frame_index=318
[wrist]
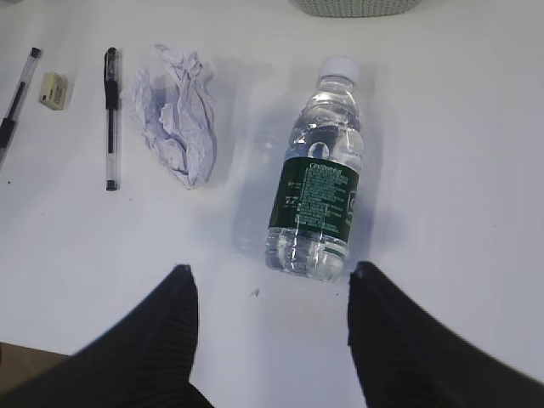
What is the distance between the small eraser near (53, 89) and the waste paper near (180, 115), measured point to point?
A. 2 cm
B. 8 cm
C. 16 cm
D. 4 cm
C
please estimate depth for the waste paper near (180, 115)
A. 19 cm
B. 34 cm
B
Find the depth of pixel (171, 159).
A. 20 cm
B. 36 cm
B
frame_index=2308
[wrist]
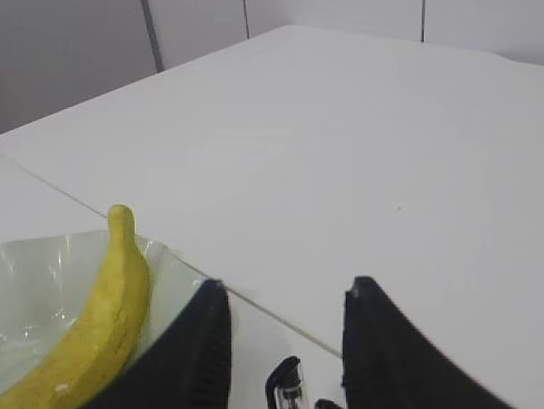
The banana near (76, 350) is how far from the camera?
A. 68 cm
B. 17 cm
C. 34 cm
C
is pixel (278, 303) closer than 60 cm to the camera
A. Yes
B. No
A
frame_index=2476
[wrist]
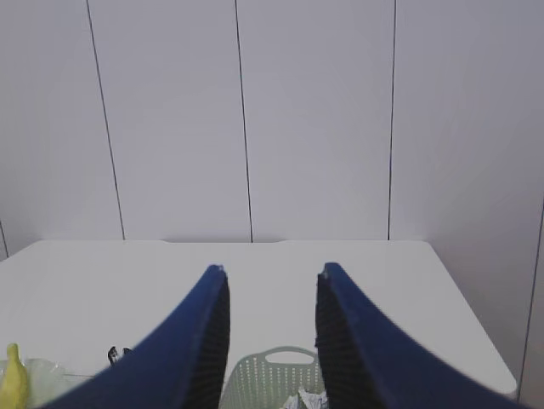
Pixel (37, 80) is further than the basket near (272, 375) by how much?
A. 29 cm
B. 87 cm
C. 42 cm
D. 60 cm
D
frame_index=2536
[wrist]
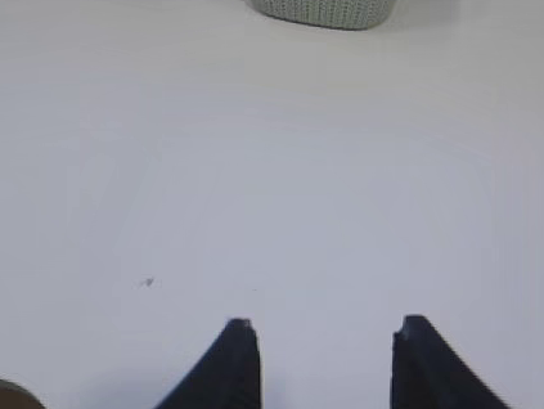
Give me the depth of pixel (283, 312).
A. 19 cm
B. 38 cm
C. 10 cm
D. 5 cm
B
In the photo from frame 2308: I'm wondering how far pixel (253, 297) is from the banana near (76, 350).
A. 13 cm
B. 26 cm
A
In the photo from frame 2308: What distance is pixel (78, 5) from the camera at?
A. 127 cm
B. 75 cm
A
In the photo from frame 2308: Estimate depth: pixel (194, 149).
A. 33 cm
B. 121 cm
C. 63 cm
C
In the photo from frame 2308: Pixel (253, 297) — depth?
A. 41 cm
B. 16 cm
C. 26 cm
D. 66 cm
A
